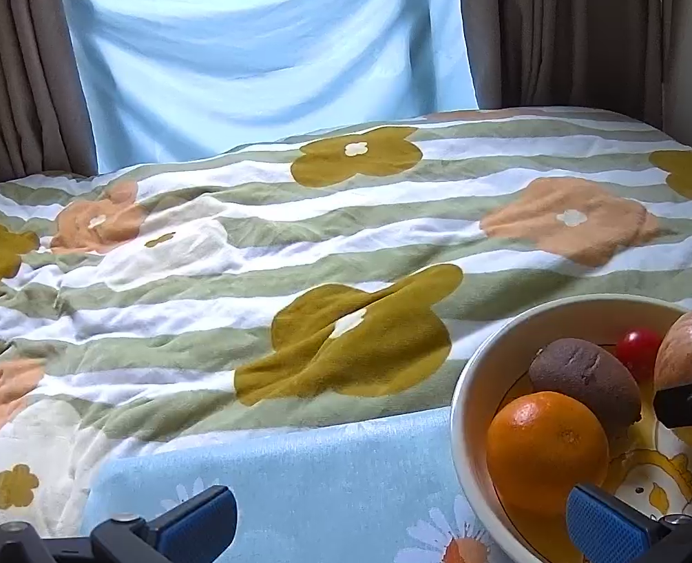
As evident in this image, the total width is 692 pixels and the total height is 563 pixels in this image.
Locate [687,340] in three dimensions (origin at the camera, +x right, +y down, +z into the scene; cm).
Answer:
(15.4, 2.1, 19.5)

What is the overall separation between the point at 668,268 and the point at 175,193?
3.002ft

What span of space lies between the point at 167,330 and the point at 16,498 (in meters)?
0.324

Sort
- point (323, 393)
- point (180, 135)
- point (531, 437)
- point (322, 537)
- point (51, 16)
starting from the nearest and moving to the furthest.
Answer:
point (531, 437)
point (322, 537)
point (323, 393)
point (51, 16)
point (180, 135)

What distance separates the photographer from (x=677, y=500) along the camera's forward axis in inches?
7.81

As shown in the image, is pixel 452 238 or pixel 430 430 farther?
pixel 452 238

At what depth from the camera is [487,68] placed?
132.9cm

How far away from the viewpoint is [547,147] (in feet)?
3.249

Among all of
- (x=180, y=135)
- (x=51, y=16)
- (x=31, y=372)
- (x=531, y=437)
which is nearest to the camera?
(x=531, y=437)

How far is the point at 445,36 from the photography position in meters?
1.368

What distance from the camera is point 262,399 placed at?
0.545m

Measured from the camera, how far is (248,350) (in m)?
0.651

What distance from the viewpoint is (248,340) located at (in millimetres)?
667

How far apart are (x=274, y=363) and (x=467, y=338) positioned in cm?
23.1

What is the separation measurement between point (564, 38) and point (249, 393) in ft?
4.167

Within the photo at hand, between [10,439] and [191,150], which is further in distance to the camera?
[191,150]

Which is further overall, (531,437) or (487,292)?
(487,292)

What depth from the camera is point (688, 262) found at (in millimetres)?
630

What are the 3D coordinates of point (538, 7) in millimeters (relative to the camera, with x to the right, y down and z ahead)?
(486, -771, 1186)

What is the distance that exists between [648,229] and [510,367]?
1.959ft

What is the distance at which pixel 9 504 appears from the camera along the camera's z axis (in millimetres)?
476

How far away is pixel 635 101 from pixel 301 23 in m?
0.976

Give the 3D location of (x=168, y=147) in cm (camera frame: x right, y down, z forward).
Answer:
(-54.2, -42.3, 147.1)
